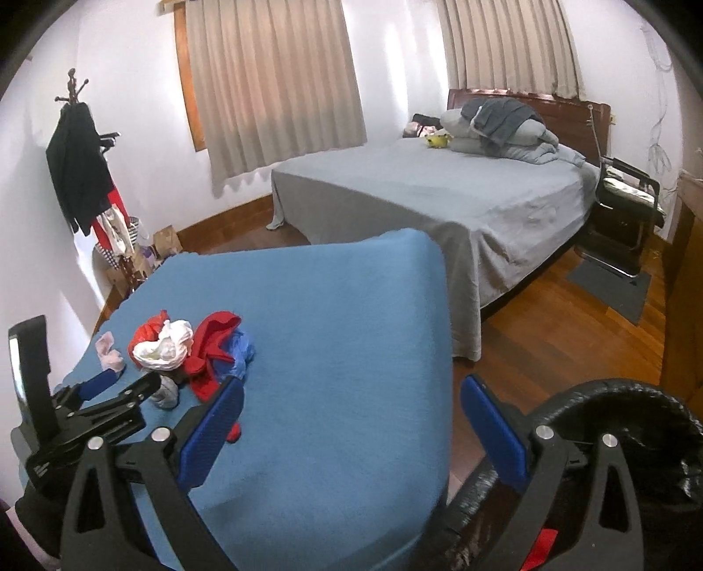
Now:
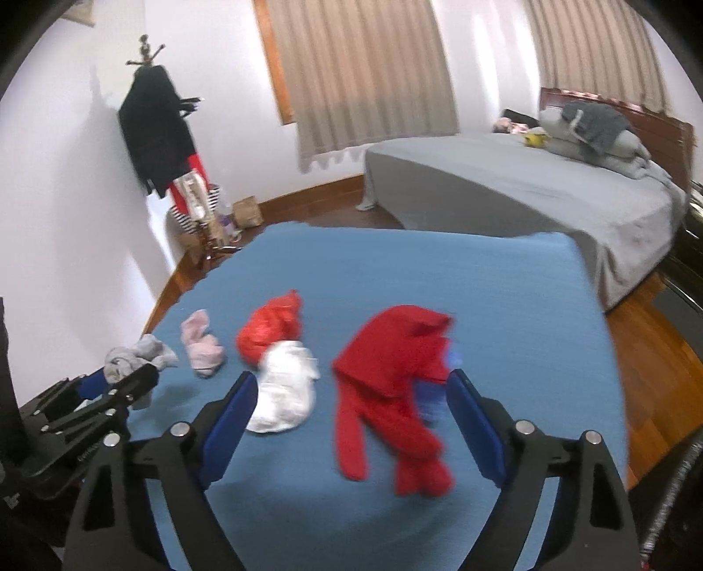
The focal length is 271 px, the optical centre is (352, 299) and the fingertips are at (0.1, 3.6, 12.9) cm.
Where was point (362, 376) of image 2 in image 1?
[190, 365]
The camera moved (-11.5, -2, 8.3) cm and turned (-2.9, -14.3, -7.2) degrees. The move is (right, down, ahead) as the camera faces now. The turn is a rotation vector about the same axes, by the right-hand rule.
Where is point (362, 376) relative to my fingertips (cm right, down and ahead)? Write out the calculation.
Same point in image 1: (190, 365)
Lens distortion: too large to triangulate
Estimated depth ≈ 18.4 cm
Right of the camera ≈ 0.7 cm
Down from the camera ≈ 5.4 cm
From the fingertips = (right, down, depth) - fingertips = (0.7, 5.4, 18.4) - (0.1, 3.6, 12.9) = (0.6, 1.8, 5.5) cm
Between the fingers? no
